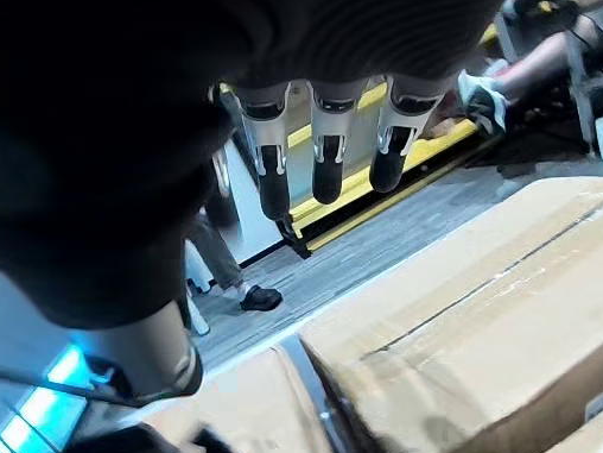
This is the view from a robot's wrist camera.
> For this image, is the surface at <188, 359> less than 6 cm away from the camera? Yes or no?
No.
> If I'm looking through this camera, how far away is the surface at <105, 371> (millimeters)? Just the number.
120
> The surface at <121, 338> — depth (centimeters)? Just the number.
11
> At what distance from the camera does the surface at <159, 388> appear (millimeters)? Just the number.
134
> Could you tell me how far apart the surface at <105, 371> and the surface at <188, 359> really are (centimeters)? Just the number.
3
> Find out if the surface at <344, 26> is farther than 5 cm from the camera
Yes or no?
Yes.
